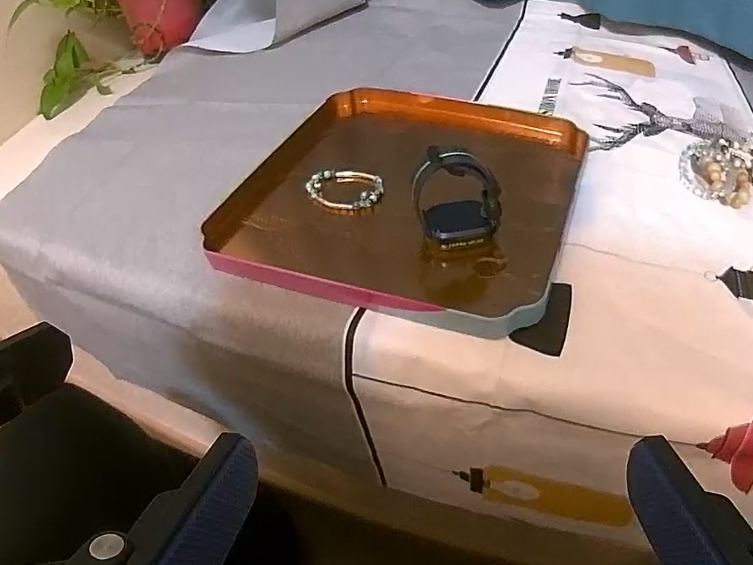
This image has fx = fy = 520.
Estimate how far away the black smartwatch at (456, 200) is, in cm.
35.0
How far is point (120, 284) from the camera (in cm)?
35.3
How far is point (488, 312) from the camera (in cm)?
31.1
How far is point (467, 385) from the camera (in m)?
0.287
